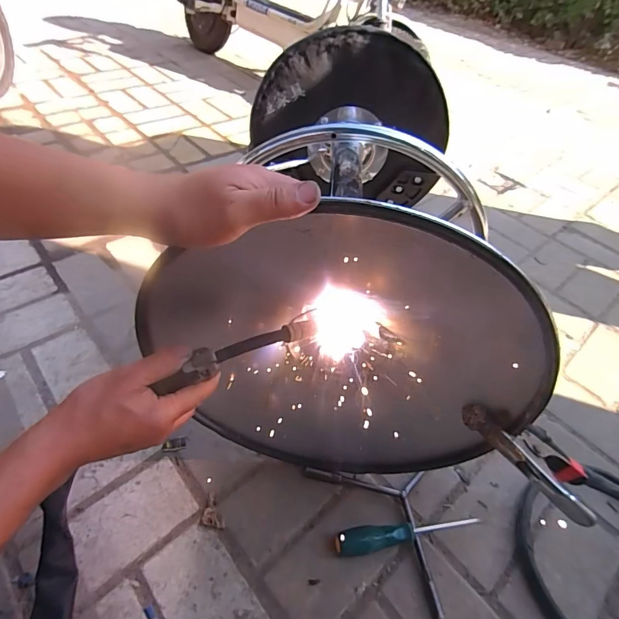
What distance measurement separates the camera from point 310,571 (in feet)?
1.52

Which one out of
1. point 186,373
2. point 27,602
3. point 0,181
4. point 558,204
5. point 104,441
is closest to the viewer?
point 0,181

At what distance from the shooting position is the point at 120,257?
2.622 feet

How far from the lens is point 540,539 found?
1.651 ft

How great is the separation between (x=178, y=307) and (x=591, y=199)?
1237mm

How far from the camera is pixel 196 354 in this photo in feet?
1.15

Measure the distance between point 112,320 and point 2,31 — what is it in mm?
1205

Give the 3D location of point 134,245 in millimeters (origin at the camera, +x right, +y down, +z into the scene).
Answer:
(-367, -134, 820)

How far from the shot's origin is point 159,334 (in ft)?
1.29

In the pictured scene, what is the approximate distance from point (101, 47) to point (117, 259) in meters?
1.35

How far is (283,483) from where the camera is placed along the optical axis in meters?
0.53

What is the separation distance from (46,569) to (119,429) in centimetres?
22.0

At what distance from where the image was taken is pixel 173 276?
0.38 meters

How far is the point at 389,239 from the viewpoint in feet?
0.93

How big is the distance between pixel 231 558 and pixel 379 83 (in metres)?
0.76

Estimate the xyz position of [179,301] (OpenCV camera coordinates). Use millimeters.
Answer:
(-129, -8, 388)

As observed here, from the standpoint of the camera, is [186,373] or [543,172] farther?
[543,172]

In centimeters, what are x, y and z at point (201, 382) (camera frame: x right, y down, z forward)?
(-10.0, 6.8, 36.2)

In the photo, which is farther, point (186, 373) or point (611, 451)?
point (611, 451)

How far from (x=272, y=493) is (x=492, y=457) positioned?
0.33 metres

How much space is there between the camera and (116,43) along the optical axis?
165.0 cm

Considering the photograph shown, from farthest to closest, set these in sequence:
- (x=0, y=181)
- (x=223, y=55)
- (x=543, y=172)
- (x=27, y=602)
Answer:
(x=223, y=55) → (x=543, y=172) → (x=27, y=602) → (x=0, y=181)

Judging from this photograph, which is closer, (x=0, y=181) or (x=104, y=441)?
(x=0, y=181)
